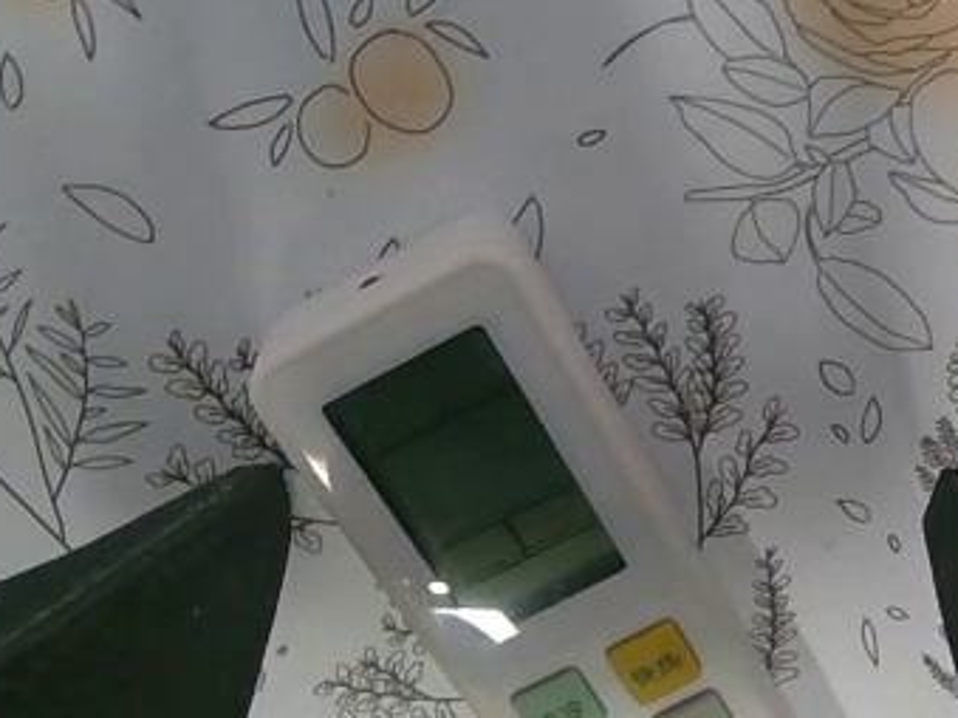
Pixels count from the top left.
### Left/right offset of the white remote control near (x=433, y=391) with respect to the end effector in inches? Return JSON. Use signs: + is right.
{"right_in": -0.8}

### What distance is the white remote control from the camera at in inches? Return JSON.
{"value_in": 5.1}

